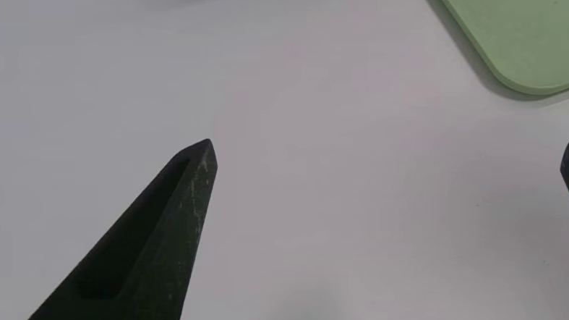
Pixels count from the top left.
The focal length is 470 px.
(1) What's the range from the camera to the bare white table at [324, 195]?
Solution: It's 31.0 centimeters away.
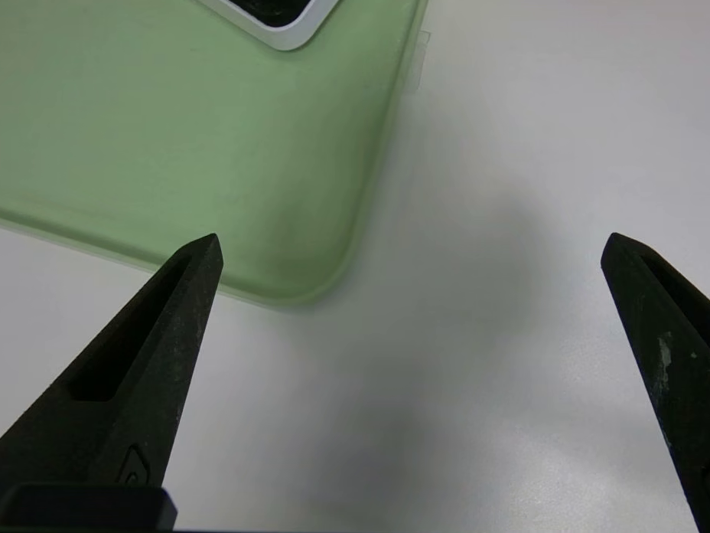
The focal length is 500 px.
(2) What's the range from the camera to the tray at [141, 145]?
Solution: It's 25.3 centimeters away.
